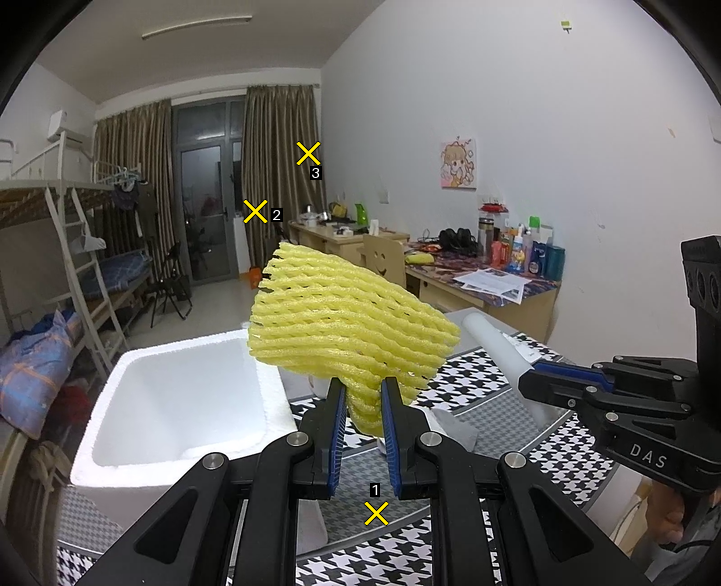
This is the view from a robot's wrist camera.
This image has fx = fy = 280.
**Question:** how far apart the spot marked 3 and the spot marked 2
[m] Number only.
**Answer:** 1.07

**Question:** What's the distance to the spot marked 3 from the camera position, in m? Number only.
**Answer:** 3.28

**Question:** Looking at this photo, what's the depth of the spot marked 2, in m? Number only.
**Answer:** 3.29

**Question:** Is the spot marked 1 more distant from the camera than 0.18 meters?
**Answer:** yes

